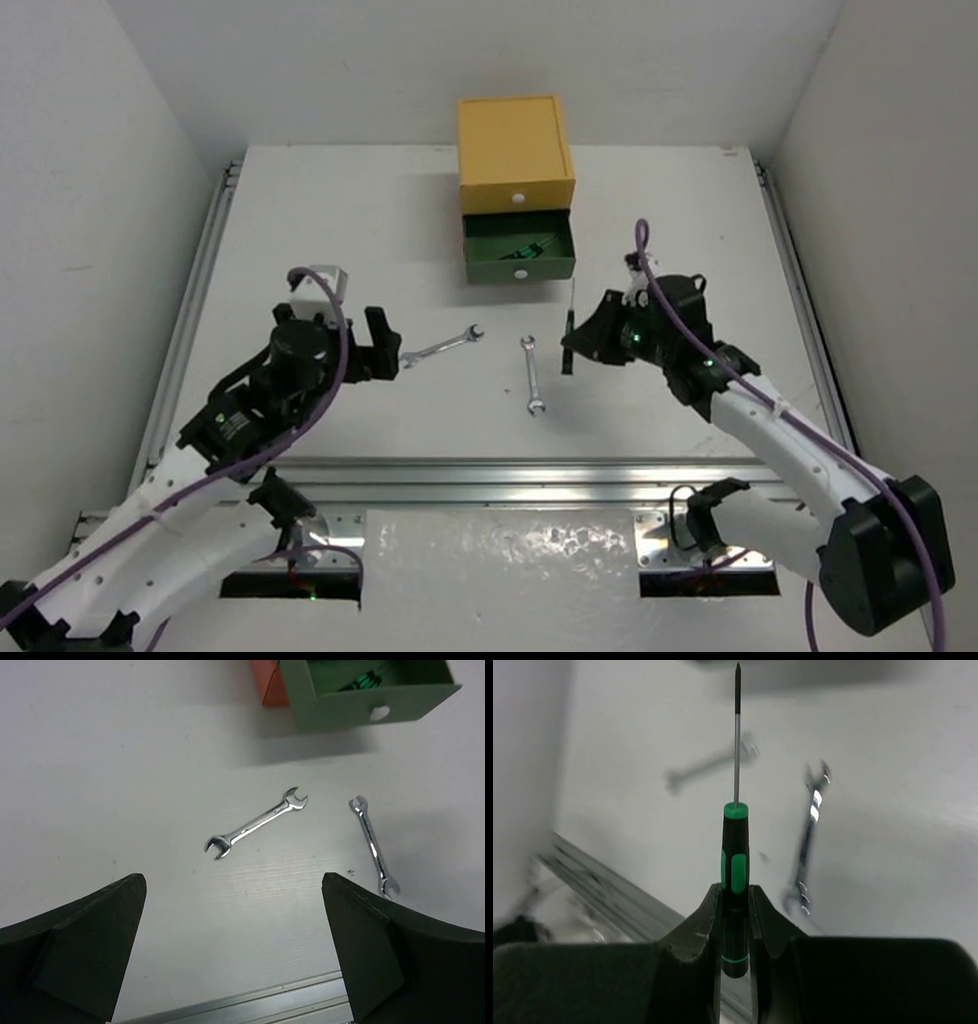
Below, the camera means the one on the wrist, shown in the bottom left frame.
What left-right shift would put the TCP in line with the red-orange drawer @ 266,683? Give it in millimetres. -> 36mm to the right
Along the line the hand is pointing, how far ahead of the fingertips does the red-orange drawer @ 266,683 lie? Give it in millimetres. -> about 333mm
